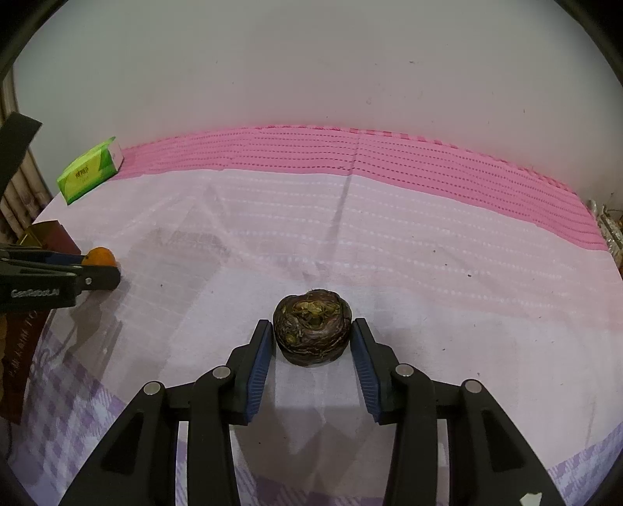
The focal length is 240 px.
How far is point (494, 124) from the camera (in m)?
0.237
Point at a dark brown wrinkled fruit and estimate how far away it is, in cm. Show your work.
Location: (311, 331)
Edge pixels: (275, 337), (352, 317)
Size in the image = √((352 - 275)² + (337 - 317)²) = 80 px
Physical size ≈ 3.8 cm
Depth = focal length × physical size / size in the image = 240 × 3.8 / 80 = 11.4 cm
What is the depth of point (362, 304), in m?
0.136
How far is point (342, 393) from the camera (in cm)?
10.5
